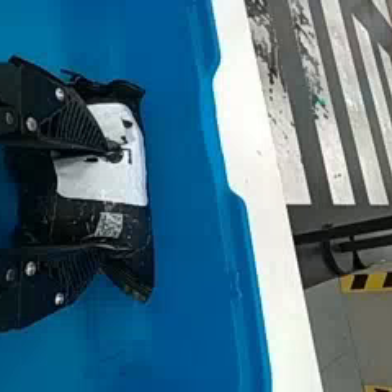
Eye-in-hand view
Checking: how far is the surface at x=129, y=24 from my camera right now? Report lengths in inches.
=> about 9.8 inches
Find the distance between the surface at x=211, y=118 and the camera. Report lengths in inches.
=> about 8.3 inches
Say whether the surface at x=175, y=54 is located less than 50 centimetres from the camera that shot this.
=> yep
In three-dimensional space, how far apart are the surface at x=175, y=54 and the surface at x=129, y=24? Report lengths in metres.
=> about 0.052 metres
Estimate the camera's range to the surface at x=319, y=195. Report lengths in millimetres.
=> about 2081 millimetres
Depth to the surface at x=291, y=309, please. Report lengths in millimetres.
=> about 319 millimetres
